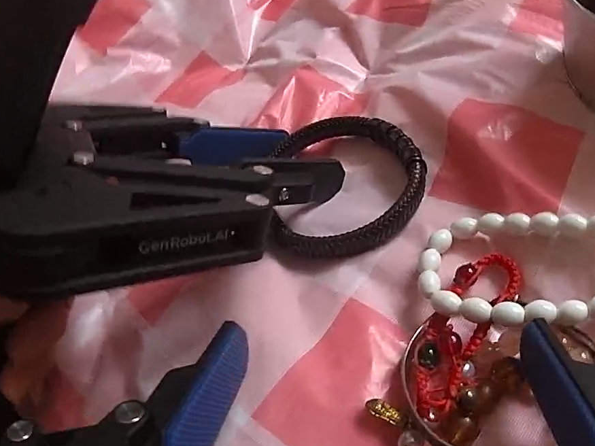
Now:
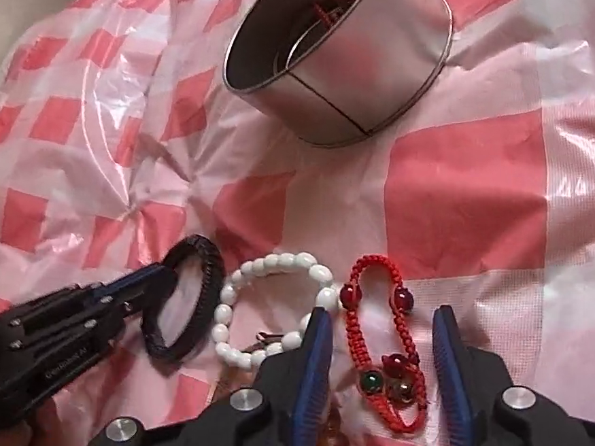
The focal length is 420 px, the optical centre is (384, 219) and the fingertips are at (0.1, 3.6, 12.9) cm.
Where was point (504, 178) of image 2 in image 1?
out of view
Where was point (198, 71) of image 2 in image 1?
out of view
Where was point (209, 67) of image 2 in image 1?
out of view
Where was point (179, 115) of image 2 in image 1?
out of view
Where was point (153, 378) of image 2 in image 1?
[278, 277]
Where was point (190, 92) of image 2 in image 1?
out of view
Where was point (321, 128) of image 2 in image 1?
out of view
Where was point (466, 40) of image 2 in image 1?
out of view
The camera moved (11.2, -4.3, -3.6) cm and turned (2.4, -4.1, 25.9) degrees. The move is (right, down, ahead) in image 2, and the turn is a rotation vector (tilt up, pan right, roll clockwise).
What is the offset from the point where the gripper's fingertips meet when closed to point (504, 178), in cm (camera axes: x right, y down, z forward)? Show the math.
Same point in image 1: out of view, so can't triangulate
Estimated depth ≈ 12.2 cm
Right of the camera = (x − centre x) × depth ÷ focal length = (504 − 384) × 12.2 ÷ 420 = 3.5 cm
Down from the camera = (y − centre y) × depth ÷ focal length = (178 − 219) × 12.2 ÷ 420 = -1.2 cm
Offset = (right, down, depth) − fingertips = (3.5, -1.2, 12.2) − (0.1, 3.6, 12.9) = (3.4, -4.8, -0.7) cm
Between the fingers? no
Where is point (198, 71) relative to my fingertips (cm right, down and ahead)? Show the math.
Same point in image 1: out of view, so can't triangulate
Estimated depth ≈ 29.3 cm
Right of the camera ≈ -14.6 cm
Down from the camera ≈ -11.7 cm
Offset = (right, down, depth) − fingertips = (-14.6, -11.7, 29.3) − (0.1, 3.6, 12.9) = (-14.7, -15.3, 16.4) cm
Between the fingers? no
